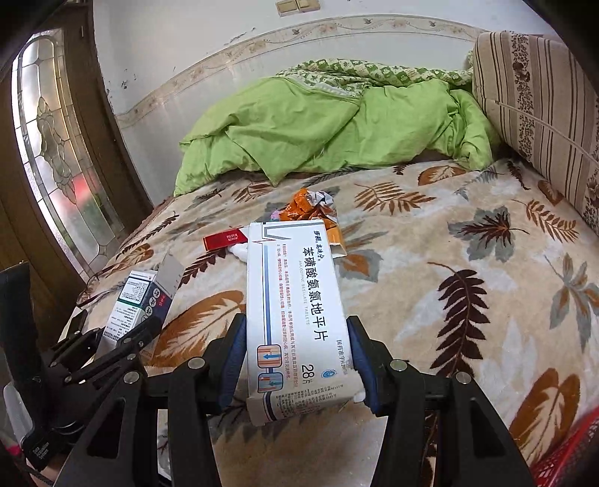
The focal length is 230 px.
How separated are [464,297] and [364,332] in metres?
0.17

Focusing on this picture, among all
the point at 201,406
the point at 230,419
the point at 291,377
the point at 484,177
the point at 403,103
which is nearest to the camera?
the point at 201,406

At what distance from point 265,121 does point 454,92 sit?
612 millimetres

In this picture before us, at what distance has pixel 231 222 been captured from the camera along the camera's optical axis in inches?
18.36

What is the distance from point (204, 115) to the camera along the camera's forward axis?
707 millimetres

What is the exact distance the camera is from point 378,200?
1.330 ft

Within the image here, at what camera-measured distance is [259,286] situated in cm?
12.4

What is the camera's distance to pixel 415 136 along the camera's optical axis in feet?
1.58

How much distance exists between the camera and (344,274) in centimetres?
27.7

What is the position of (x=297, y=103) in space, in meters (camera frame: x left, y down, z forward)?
(-0.006, -0.441, 0.547)

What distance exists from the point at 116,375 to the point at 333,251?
0.28 metres

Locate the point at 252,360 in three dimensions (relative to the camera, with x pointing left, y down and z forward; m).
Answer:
(0.021, 0.048, 0.100)

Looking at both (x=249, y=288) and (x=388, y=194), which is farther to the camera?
(x=388, y=194)

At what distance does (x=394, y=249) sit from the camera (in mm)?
286

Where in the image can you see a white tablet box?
(296,318)

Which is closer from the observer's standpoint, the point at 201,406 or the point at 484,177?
the point at 201,406

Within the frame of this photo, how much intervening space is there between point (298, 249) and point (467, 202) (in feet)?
1.20

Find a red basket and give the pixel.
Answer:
(569, 457)

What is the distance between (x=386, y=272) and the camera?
0.26 m
